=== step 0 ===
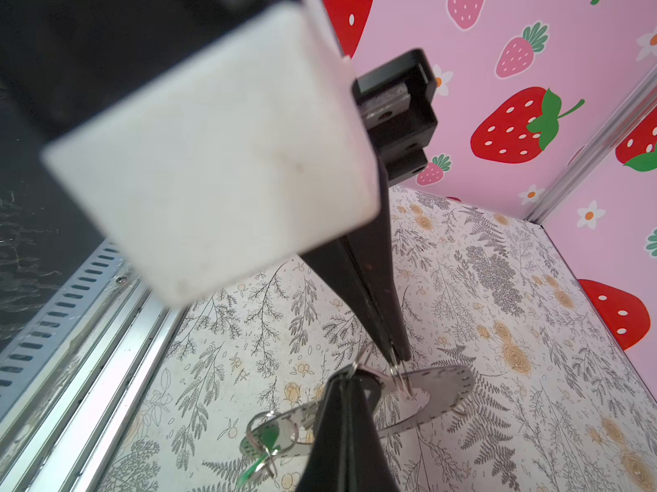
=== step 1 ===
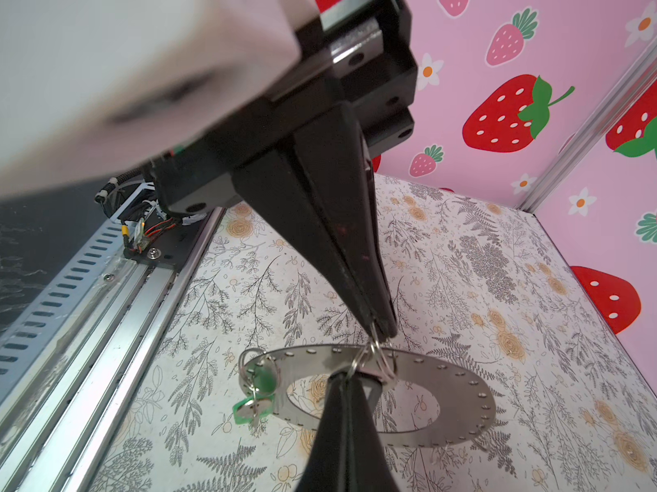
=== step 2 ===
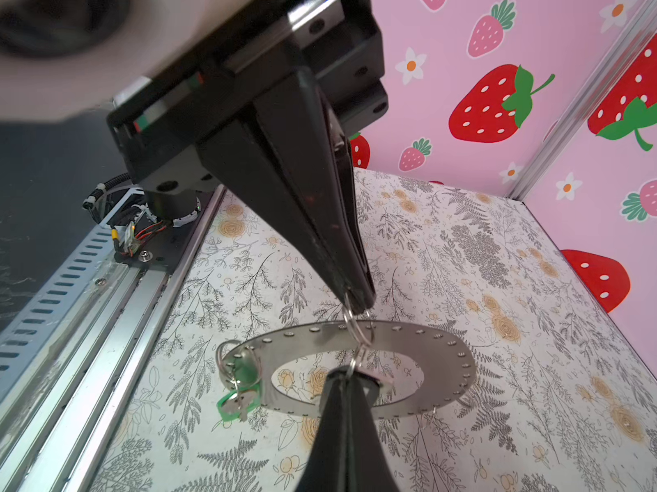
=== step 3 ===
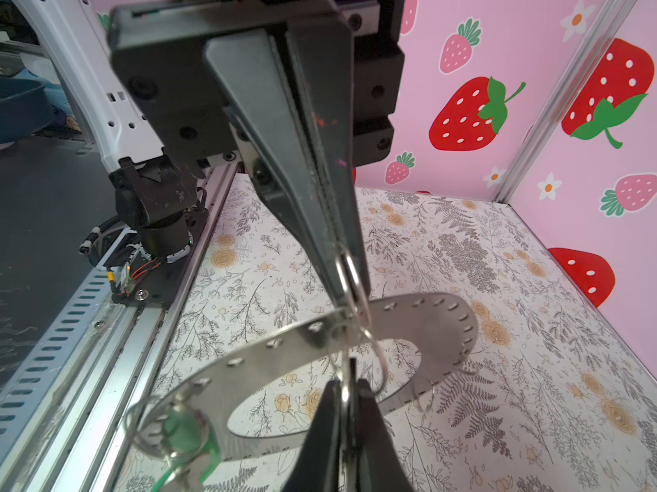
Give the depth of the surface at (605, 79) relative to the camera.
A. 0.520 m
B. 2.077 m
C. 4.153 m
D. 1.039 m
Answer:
A. 0.520 m
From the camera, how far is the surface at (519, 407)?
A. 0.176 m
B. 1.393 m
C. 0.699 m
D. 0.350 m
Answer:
D. 0.350 m
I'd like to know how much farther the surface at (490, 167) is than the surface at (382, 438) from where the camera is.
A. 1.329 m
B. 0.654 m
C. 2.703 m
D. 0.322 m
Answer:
B. 0.654 m
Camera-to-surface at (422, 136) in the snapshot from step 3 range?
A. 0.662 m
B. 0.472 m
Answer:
A. 0.662 m
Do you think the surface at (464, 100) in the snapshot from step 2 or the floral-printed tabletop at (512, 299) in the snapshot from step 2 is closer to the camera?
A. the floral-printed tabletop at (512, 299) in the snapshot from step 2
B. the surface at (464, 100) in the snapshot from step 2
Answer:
A. the floral-printed tabletop at (512, 299) in the snapshot from step 2
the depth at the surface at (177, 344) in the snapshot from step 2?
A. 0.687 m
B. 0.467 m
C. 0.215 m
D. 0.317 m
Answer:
D. 0.317 m
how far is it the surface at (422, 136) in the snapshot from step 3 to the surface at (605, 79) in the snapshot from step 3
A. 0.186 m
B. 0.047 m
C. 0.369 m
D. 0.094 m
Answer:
C. 0.369 m
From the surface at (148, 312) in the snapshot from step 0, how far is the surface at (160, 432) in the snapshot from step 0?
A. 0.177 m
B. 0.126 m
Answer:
B. 0.126 m
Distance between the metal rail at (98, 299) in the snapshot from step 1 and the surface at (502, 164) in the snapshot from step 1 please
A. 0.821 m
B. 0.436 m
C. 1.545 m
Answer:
A. 0.821 m
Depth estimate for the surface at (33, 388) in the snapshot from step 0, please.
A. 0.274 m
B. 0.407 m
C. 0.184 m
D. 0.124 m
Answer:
A. 0.274 m
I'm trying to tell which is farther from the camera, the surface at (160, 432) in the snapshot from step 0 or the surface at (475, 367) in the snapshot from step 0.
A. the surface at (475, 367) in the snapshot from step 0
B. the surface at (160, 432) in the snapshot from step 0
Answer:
A. the surface at (475, 367) in the snapshot from step 0
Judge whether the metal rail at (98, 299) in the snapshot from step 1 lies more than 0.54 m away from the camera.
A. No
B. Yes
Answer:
A. No
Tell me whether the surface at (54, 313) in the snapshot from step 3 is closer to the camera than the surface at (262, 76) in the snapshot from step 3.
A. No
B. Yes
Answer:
A. No
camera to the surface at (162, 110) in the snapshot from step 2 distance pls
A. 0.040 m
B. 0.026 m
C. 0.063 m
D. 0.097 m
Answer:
D. 0.097 m
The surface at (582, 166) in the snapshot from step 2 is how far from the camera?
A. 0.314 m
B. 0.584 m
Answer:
B. 0.584 m
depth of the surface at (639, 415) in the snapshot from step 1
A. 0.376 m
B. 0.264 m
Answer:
A. 0.376 m
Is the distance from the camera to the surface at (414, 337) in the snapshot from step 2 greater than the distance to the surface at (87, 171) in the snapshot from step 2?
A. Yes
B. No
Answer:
B. No
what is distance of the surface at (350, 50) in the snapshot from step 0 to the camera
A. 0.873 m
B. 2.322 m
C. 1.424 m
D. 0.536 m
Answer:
D. 0.536 m
